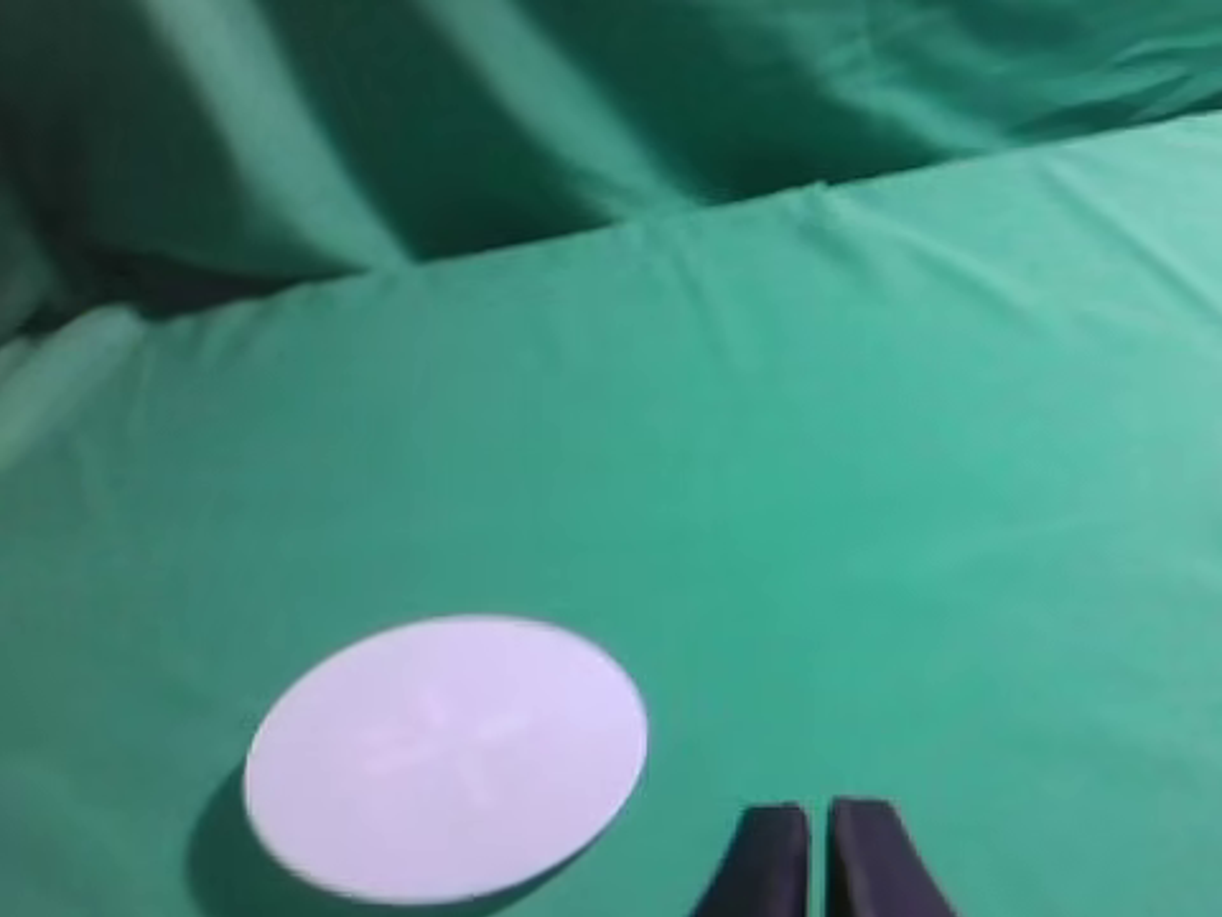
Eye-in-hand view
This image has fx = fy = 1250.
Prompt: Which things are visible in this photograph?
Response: A pale lilac-white round disc, green fabric covering the surface and background, and two dark gripper fingertips are visible.

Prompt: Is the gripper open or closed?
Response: The gripper is nearly closed, with only a narrow gap between its fingertips.

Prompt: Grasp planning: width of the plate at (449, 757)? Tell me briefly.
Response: Best guess: 120 millimetres.

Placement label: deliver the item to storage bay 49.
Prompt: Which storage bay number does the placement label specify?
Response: The label specifies storage bay 49.

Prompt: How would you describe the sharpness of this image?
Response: Soft and somewhat blurry.

